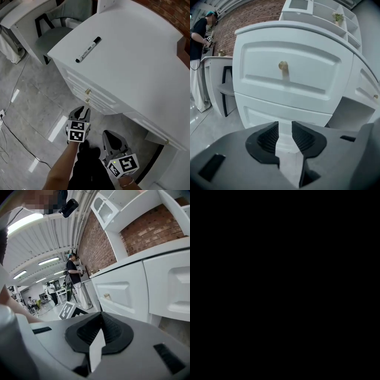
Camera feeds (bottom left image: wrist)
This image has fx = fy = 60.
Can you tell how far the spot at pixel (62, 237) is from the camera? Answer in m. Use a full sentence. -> From where the picture was taken, the spot at pixel (62, 237) is about 1.92 meters away.
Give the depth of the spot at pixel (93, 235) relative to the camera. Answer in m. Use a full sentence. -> The camera is separated from the spot at pixel (93, 235) by 1.20 meters.
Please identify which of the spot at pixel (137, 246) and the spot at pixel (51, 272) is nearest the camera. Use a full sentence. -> Out of the spot at pixel (137, 246) and the spot at pixel (51, 272), closest to the camera is the spot at pixel (137, 246).
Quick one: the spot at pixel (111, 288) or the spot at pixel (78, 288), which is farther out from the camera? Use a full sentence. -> Between the spot at pixel (78, 288) and the spot at pixel (111, 288), the greater distance from the camera belongs to the spot at pixel (78, 288).
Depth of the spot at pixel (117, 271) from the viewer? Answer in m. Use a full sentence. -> In camera coordinates, the spot at pixel (117, 271) has a depth of 0.17 meters.
